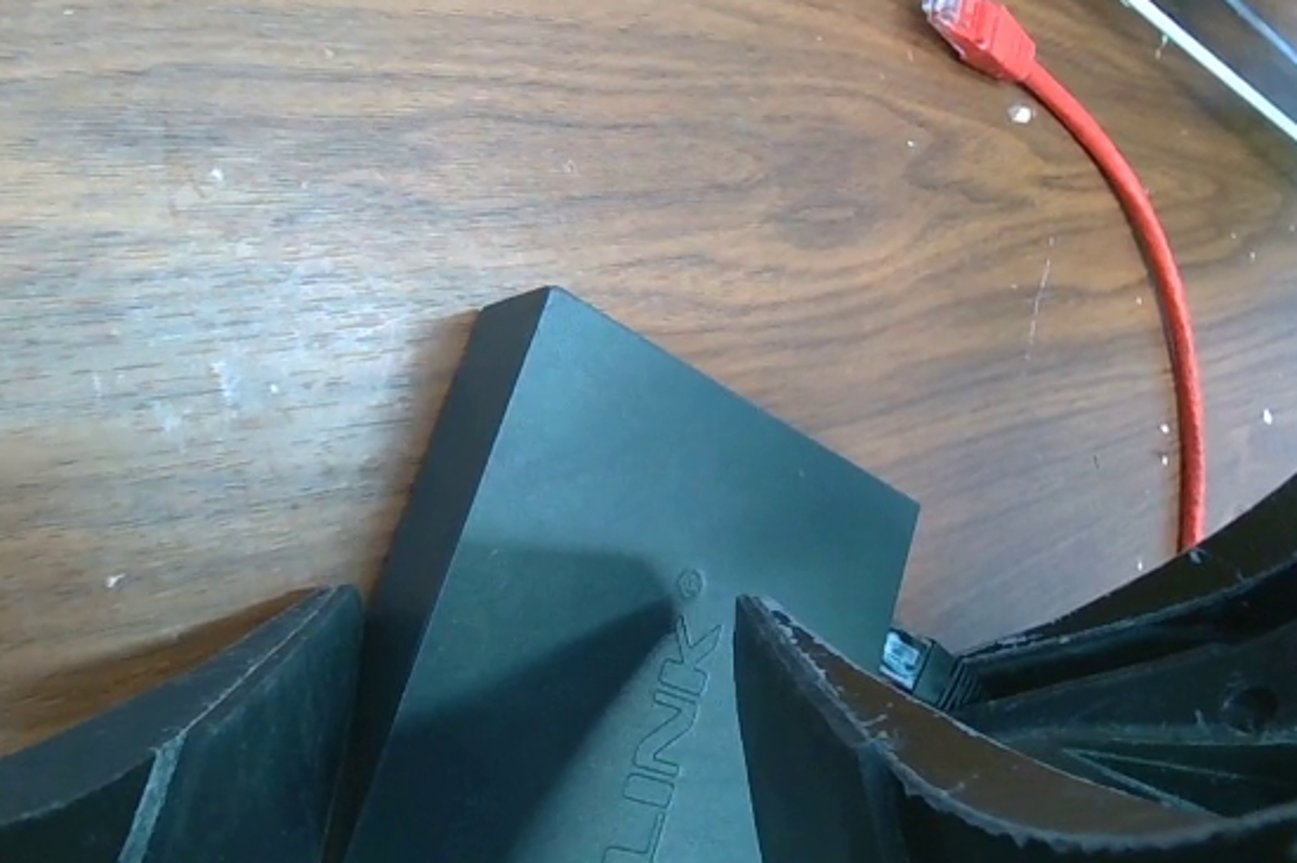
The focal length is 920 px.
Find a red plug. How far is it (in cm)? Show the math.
Pixel: (984, 31)
Endpoints: (958, 51), (1003, 6)
Size in the image = sqrt((1003 - 958)^2 + (51 - 6)^2) = 64 px
Physical size ≈ 1.7 cm
Depth = focal length * physical size / size in the image = 920 * 1.7 / 64 = 24.4 cm
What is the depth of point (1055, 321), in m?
0.270
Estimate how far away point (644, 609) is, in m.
0.154
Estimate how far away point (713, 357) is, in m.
0.197
